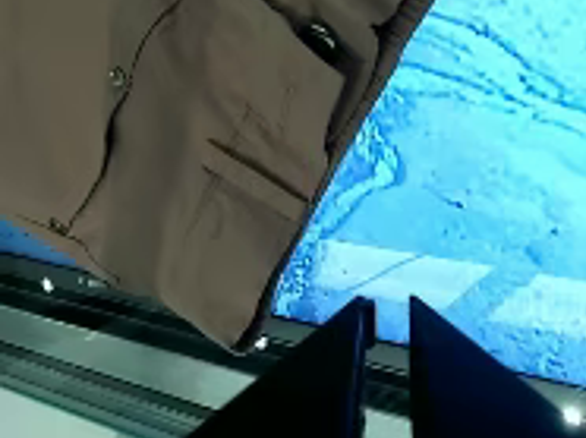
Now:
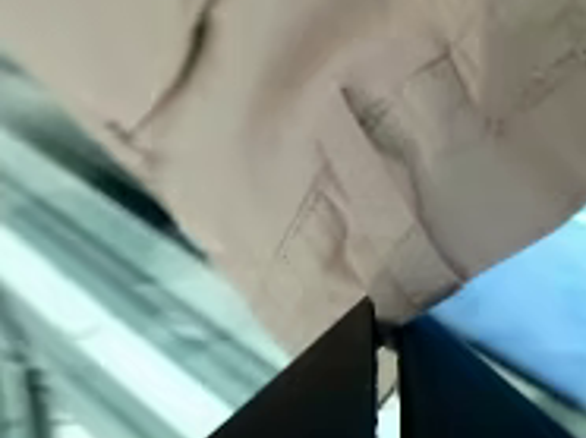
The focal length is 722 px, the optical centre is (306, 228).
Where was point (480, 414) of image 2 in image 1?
on the gripper
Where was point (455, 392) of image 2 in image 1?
on the gripper
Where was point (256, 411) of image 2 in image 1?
on the gripper
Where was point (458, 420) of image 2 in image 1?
on the gripper
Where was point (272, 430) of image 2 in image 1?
on the gripper
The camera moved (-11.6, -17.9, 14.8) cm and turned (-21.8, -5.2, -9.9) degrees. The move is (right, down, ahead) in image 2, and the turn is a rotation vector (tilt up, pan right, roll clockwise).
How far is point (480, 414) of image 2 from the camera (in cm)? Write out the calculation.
In image 1: it moves with the camera, so can't triangulate
Depth ≈ 10.9 cm
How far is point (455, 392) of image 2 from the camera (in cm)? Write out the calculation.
In image 1: it moves with the camera, so can't triangulate
Depth ≈ 11.6 cm
